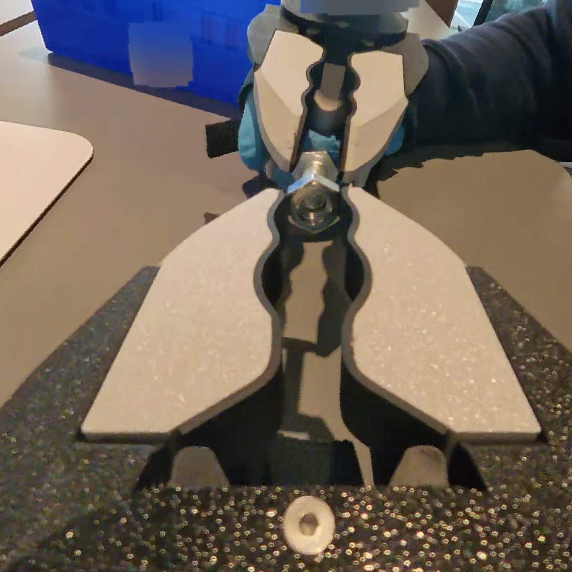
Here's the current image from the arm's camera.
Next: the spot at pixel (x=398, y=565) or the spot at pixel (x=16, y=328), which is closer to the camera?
spot at pixel (x=398, y=565)
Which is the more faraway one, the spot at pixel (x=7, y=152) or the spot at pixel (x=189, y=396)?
spot at pixel (x=7, y=152)
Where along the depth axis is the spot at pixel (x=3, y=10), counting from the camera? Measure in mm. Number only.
498
